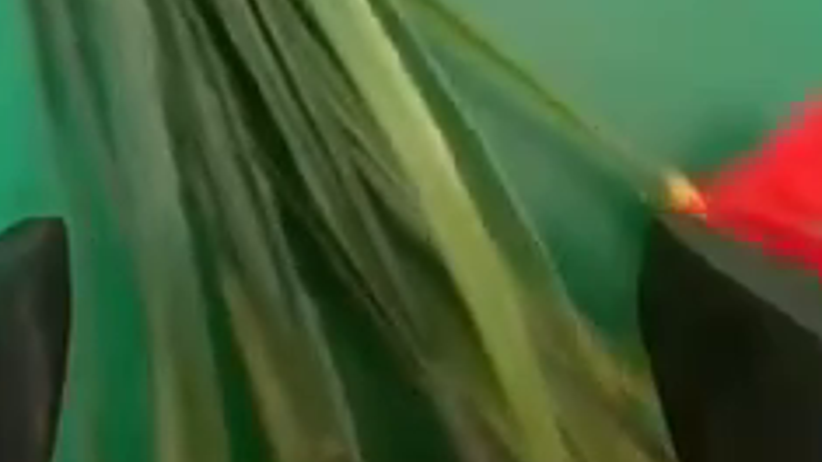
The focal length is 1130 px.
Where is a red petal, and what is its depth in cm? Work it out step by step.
Location: (813, 180)
Edges: (784, 128), (817, 228)
Size in pixels = sqrt((817 - 784)**2 + (228 - 128)**2) = 105 px
True size ~ 1.1 cm
Depth = focal length * true size / size in pixels = 1130 * 1.1 / 105 = 11.8 cm
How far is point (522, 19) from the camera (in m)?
0.12
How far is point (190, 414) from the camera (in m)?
0.12
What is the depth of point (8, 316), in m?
0.08
